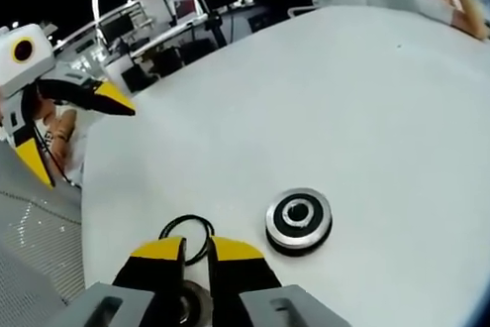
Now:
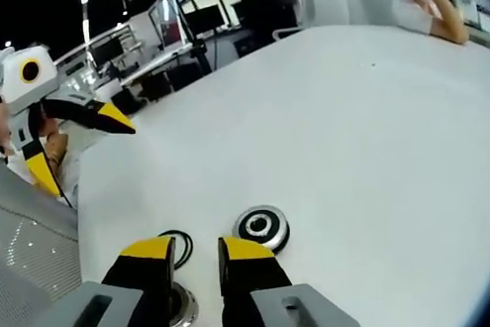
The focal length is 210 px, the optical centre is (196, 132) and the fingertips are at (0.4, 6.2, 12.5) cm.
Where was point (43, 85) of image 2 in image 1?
[37, 65]
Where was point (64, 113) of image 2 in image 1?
[61, 93]
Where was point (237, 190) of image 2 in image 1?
[250, 174]
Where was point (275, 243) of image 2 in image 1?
[318, 235]
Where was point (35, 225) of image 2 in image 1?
[35, 209]
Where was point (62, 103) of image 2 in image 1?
[59, 83]
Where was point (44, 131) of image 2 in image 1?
[40, 113]
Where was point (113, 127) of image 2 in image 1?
[111, 108]
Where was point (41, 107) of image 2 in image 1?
[36, 88]
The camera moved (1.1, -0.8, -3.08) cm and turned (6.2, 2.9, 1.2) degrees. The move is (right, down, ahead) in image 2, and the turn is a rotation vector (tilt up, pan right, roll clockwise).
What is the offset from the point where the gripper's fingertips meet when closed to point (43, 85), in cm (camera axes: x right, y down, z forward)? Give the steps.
In image 1: (37, 65)
Lens distortion: too large to triangulate
Estimated depth ≈ 19.9 cm
Right of the camera ≈ -18.6 cm
Down from the camera ≈ -5.7 cm
Offset = (right, down, depth) - fingertips = (-18.6, -5.7, 19.9) - (0.4, 6.2, 12.5) = (-19.0, -11.9, 7.4) cm
Between the fingers? no
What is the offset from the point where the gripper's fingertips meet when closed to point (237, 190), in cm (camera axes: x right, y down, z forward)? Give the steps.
In image 1: (250, 174)
Lens distortion: too large to triangulate
Estimated depth ≈ 20.3 cm
Right of the camera ≈ 4.1 cm
Down from the camera ≈ 5.8 cm
Offset = (right, down, depth) - fingertips = (4.1, 5.8, 20.3) - (0.4, 6.2, 12.5) = (3.7, -0.4, 7.8) cm
Between the fingers? no
